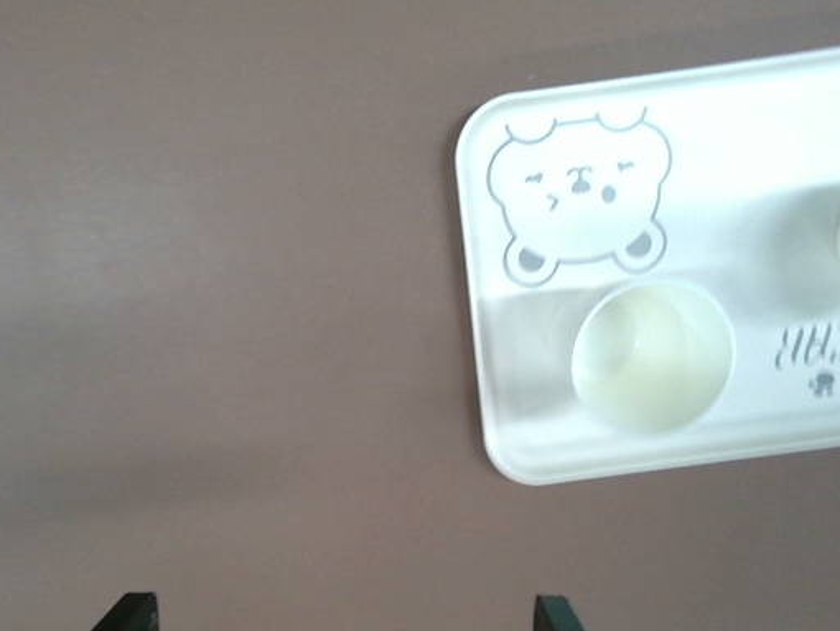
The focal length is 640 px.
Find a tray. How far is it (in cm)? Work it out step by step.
Location: (519, 399)
Endpoints: (674, 73), (723, 460)
Apparent span = sqrt((723 - 674)**2 + (460 - 73)**2) = 390 px
Actual span ~ 22.6 cm
Distance = focal length * actual span / apparent span = 640 * 22.6 / 390 = 37.1 cm
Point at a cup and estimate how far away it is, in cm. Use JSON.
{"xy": [653, 355], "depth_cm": 37.9}
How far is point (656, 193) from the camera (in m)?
0.36
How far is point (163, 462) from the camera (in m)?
0.40
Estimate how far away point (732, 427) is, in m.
0.39
